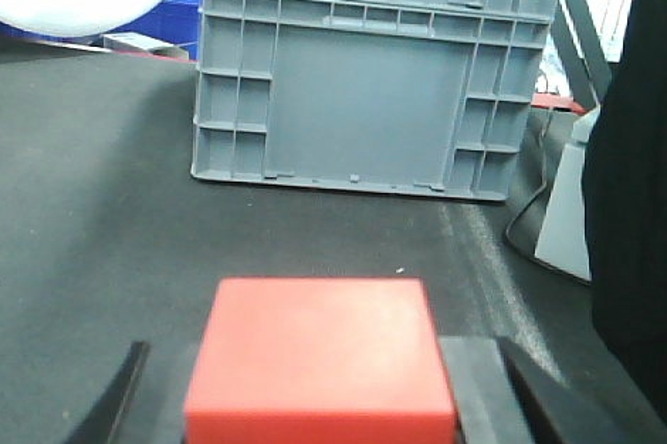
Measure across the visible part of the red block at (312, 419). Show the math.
Physical size ≈ 3.2 cm
Endpoints: (186, 419), (454, 419)
Size in pixels = 454 − 186 = 268 px
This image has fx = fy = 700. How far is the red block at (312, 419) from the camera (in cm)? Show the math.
Depth = focal length × physical size ÷ size in pixels = 700 × 3.2 ÷ 268 = 8.4 cm
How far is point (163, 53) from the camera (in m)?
1.544
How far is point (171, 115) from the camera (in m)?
1.047
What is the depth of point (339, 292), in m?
0.105
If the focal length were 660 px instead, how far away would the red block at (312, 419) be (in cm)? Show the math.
Depth = focal length × physical size ÷ size in pixels = 660 × 3.2 ÷ 268 = 7.9 cm
